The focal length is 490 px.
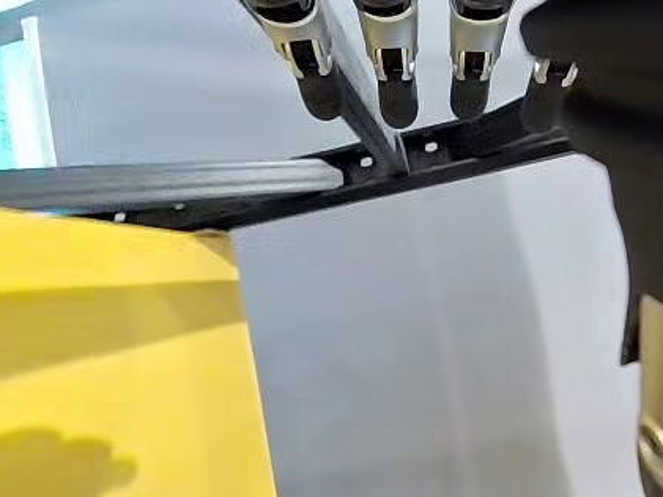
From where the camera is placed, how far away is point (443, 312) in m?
0.606

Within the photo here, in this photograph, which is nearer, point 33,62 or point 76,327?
point 76,327

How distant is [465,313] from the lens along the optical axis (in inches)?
23.56

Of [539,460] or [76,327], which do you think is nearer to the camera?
[76,327]

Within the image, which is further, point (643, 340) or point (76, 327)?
point (76, 327)

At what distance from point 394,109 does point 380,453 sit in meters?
0.528

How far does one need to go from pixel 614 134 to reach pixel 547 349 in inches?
22.72

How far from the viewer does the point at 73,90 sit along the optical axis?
839 millimetres

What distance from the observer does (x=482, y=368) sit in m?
0.587

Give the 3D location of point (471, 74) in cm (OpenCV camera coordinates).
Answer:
(5.2, -6.4, 17.7)

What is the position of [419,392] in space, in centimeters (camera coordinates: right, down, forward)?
(11.1, 18.1, 60.6)

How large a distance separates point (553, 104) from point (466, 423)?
0.509 metres

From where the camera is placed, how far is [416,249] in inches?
24.47

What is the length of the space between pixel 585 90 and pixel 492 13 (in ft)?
0.331

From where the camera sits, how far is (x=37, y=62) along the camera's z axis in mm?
846

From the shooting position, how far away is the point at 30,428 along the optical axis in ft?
0.524

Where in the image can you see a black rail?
[303, 205]

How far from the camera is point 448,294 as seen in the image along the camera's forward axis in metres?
0.607
